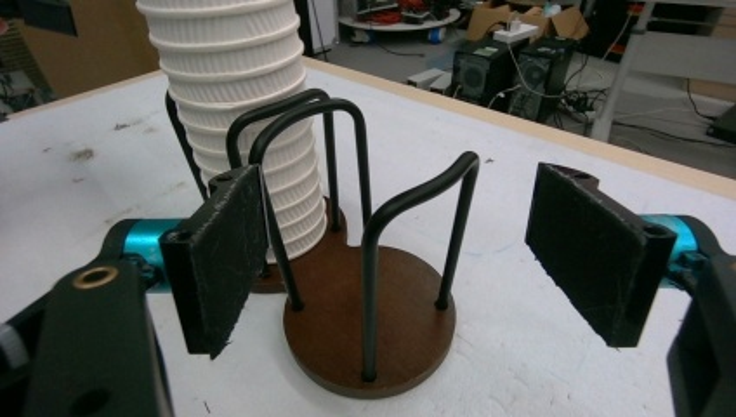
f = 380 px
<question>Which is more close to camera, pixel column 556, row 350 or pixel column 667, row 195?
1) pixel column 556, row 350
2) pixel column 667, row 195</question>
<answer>1</answer>
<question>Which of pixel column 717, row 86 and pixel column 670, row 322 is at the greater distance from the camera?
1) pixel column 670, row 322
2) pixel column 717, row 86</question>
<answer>2</answer>
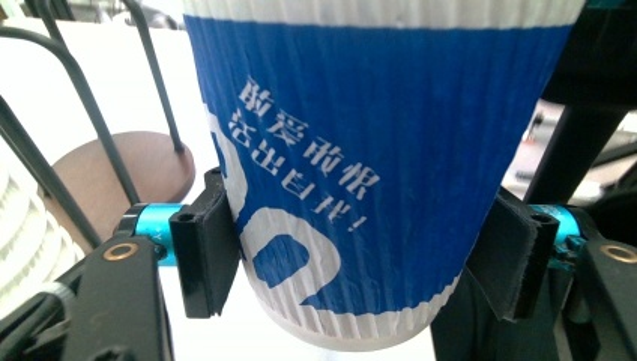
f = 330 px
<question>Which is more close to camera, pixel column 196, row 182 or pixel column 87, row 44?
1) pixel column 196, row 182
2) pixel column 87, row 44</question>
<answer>1</answer>
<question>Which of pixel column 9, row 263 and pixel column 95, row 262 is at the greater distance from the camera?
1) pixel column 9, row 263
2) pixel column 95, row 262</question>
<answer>1</answer>
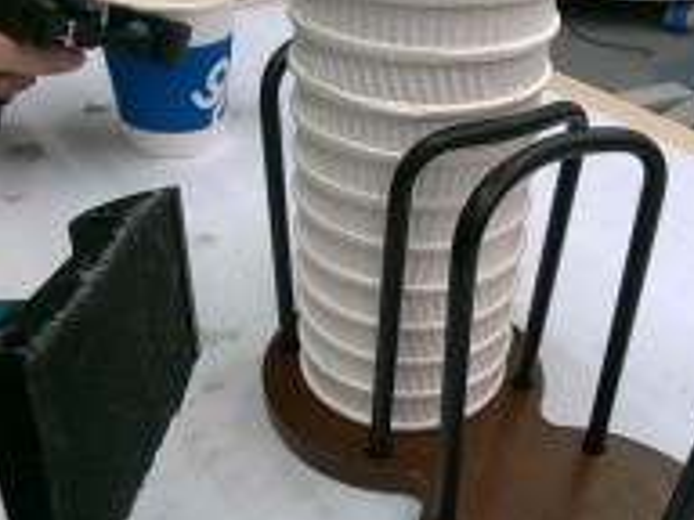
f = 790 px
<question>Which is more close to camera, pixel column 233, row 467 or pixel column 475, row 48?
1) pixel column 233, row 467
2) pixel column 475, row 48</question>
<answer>2</answer>
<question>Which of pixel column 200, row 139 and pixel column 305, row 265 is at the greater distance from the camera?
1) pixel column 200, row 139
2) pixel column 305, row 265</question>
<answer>1</answer>
